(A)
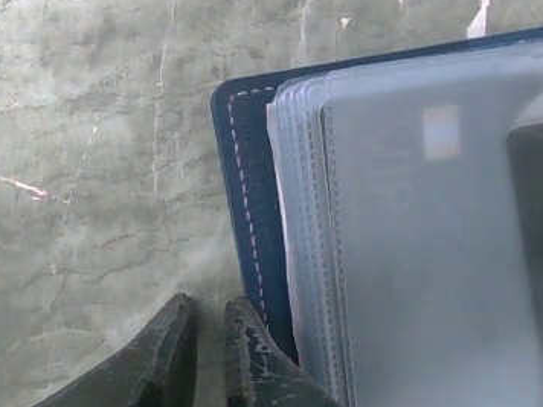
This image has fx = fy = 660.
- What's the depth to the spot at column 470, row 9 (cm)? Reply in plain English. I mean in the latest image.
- Somewhere near 15.1 cm.
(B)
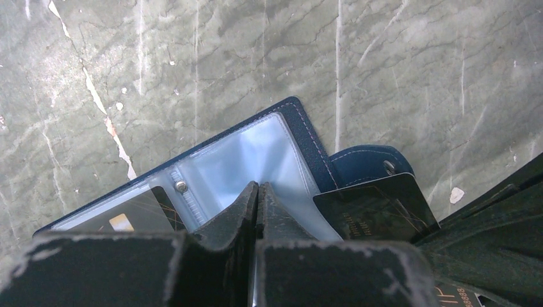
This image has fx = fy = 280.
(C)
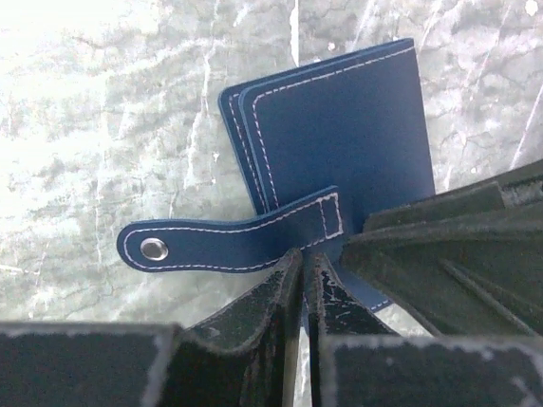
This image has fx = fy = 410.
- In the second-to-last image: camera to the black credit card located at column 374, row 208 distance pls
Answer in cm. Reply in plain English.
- Approximately 12.9 cm.
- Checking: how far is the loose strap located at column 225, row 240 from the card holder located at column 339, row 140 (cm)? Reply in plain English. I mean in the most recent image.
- Around 5.4 cm, point to point.
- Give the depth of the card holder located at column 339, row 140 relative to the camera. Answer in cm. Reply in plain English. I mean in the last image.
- Somewhere near 14.7 cm.
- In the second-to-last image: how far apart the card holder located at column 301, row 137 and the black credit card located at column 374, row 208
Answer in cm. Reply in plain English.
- About 5.2 cm.
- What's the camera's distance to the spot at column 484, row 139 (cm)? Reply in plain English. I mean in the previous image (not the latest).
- Depth: 16.7 cm.
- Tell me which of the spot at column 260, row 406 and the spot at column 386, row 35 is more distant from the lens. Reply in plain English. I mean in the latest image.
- Farther: the spot at column 386, row 35
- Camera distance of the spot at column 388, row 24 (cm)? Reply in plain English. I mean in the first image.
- Its depth is about 14.8 cm.
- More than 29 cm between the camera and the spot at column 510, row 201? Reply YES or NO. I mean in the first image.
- NO
